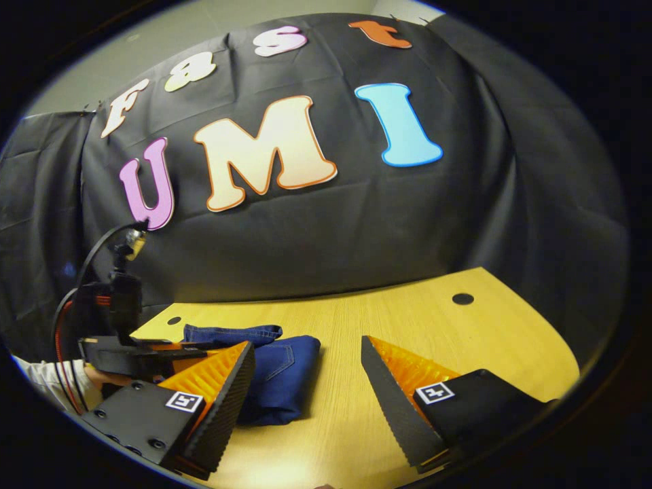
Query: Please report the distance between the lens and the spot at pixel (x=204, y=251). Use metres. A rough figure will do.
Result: 0.59 metres
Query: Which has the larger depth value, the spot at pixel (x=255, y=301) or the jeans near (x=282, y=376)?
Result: The spot at pixel (x=255, y=301)
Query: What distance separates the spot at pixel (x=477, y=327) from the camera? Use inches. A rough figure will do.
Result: 13 inches
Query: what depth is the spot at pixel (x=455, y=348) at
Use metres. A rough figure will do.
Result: 0.30 metres
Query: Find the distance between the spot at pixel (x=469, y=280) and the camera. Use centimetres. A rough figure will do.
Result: 50 centimetres
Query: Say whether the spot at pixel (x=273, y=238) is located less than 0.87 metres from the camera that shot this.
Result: Yes
